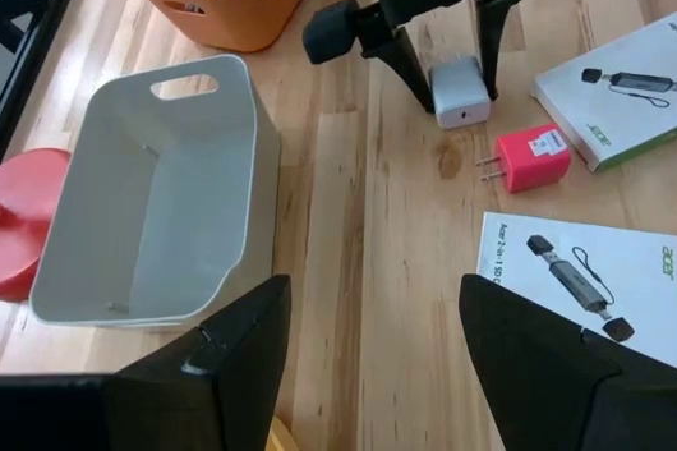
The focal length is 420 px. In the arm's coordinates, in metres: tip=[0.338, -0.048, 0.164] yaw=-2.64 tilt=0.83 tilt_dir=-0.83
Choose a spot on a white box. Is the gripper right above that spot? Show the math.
White box: pixel (638, 259)
Spot straight below the gripper: (432, 371)
Gap right in the picture ~ 0.129 m
Gap up in the picture ~ 0.058 m
Picture right, in the arm's axes = (cos(yaw), sin(yaw)) = (cos(-2.64), sin(-2.64)) = (-0.877, -0.481)
Picture up, in the arm's axes = (-sin(yaw), cos(yaw)) = (0.481, -0.877)
Move = gap right * picture right + gap up * picture up = 0.129 * (-0.877, -0.481) + 0.058 * (0.481, -0.877) = (-0.085, -0.113) m
Goal = tip + move = (0.338, -0.048) + (-0.085, -0.113) = (0.253, -0.161) m
Length of the move = sqrt((-0.085)**2 + (-0.113)**2) = 0.141 m
Lined up (within 0.02 m)? 0.141 >= 0.02, so no
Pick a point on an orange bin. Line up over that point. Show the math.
Orange bin: pixel (234, 21)
Spot straight below the gripper: (432, 371)
Gap right in the picture ~ -0.148 m
Gap up in the picture ~ 0.304 m
Picture right, in the arm's axes = (cos(yaw), sin(yaw)) = (cos(-2.64), sin(-2.64)) = (-0.877, -0.481)
Picture up, in the arm's axes = (-sin(yaw), cos(yaw)) = (0.481, -0.877)
Move = gap right * picture right + gap up * picture up = -0.148 * (-0.877, -0.481) + 0.304 * (0.481, -0.877) = (0.276, -0.195) m
Goal = tip + move = (0.338, -0.048) + (0.276, -0.195) = (0.614, -0.243) m
Length of the move = sqrt(0.276**2 + (-0.195)**2) = 0.338 m
Already lined up (within 0.02 m)? 0.338 >= 0.02, so no
